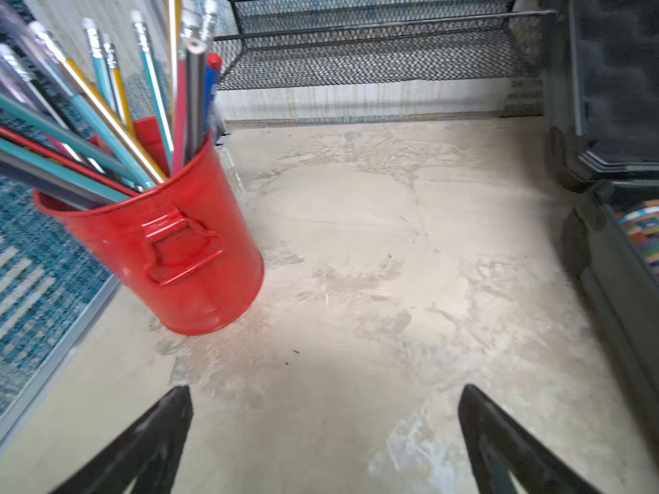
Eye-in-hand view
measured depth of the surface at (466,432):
10 centimeters
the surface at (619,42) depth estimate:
20 centimeters
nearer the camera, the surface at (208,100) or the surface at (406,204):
the surface at (208,100)
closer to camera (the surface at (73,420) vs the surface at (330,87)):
the surface at (73,420)
